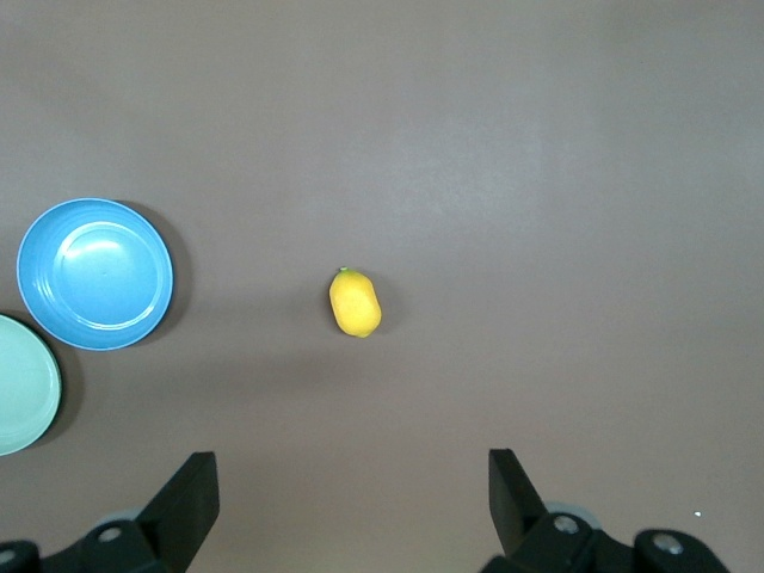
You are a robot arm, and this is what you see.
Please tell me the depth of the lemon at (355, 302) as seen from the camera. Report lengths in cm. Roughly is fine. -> Looking through the camera, the lemon at (355, 302) is about 57 cm away.
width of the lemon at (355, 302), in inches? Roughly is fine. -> The breadth of the lemon at (355, 302) is about 2 in.
